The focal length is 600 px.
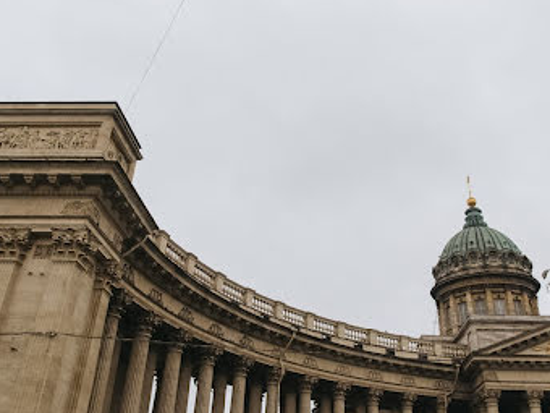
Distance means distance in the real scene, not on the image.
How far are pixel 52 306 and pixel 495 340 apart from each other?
3263cm

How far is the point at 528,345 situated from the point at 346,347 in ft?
41.5

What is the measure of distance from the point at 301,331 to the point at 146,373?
10167mm

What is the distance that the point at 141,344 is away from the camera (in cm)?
2635

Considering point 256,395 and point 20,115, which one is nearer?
point 20,115

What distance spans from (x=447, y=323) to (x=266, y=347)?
31041 mm

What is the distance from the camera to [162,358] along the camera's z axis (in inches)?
1218

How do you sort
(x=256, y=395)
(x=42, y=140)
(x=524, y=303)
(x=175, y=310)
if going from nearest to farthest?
(x=42, y=140) → (x=175, y=310) → (x=256, y=395) → (x=524, y=303)

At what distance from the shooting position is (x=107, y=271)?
72.4 ft

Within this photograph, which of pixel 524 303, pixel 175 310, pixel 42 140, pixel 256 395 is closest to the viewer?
pixel 42 140

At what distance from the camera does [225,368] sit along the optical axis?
33.7 metres

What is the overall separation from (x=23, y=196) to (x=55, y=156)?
5.76 feet

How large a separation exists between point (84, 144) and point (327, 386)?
74.0ft

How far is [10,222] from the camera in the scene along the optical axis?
21.0 metres

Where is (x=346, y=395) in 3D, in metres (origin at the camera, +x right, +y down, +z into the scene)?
(4.67, 12.03, 39.06)

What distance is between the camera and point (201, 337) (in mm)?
30303

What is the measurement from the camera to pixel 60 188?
2109cm

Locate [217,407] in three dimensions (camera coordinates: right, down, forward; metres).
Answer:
(-2.92, 10.35, 32.26)

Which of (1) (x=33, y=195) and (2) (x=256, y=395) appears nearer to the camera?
(1) (x=33, y=195)

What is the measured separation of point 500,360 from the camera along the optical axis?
39337 mm

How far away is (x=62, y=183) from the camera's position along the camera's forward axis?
21075 millimetres

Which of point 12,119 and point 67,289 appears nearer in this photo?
point 67,289

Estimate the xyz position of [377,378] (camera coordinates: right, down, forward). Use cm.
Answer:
(670, 1103, 3928)
